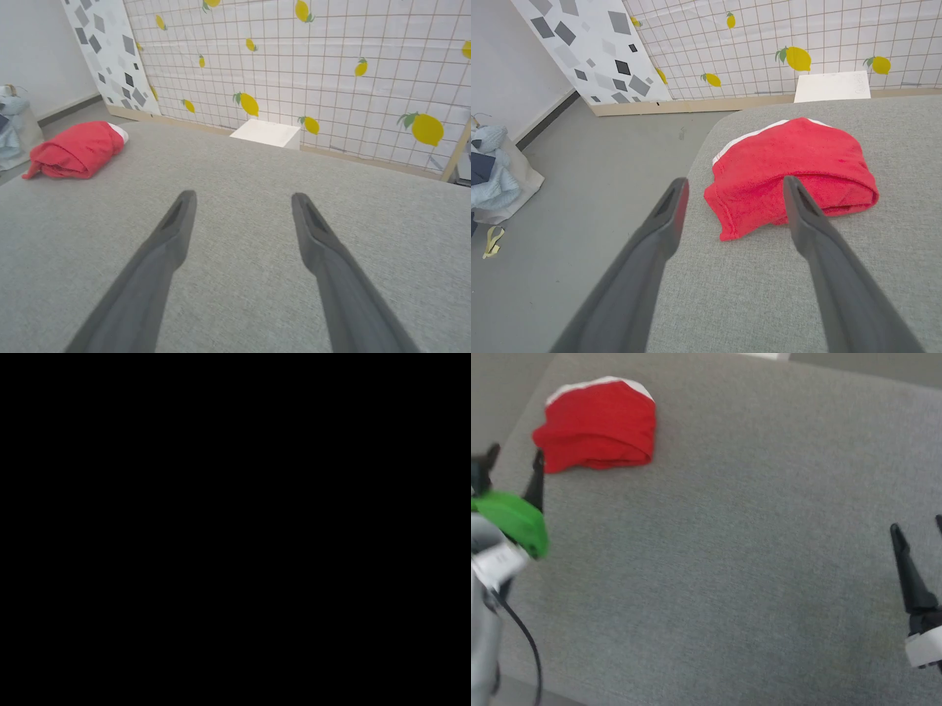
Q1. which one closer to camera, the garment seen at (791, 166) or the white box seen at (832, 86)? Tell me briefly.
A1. Going with the garment.

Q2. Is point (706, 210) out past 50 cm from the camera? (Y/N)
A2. N

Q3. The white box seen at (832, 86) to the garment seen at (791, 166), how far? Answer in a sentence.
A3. I get 64.9 cm.

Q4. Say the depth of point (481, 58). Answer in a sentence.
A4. Its depth is about 124.3 cm.

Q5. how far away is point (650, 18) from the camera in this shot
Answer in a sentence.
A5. Its depth is about 83.8 cm.

